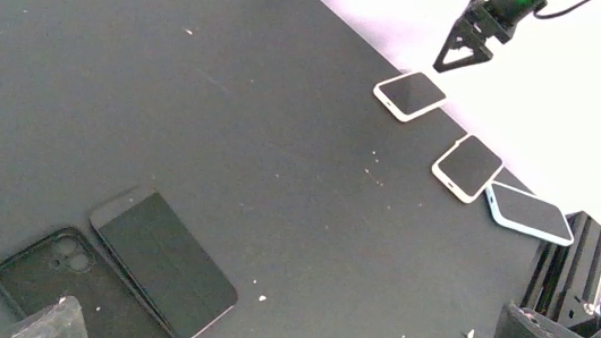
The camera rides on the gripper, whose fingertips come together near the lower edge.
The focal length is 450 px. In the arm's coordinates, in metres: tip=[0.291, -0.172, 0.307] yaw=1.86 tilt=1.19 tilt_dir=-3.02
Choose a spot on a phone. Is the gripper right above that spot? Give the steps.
Phone: at (164, 261)
Going straight down, the gripper lands: below the picture
Offset right in the picture ≈ -0.007 m
Offset up in the picture ≈ 0.166 m
Picture right, in the arm's axes = (cos(yaw), sin(yaw)) = (cos(1.86), sin(1.86)) = (-0.285, 0.958)
Picture up, in the arm's axes = (-sin(yaw), cos(yaw)) = (-0.958, -0.285)
Move = offset right × picture right + offset up × picture up = -0.007 × (-0.285, 0.958) + 0.166 × (-0.958, -0.285) = (-0.157, -0.054) m
Goal = tip + move = (0.291, -0.172) + (-0.157, -0.054) = (0.134, -0.226) m
Length of the move = √((-0.157)² + (-0.054)²) = 0.166 m
Lined up (within 0.02 m)? 0.166 ≥ 0.02, so no
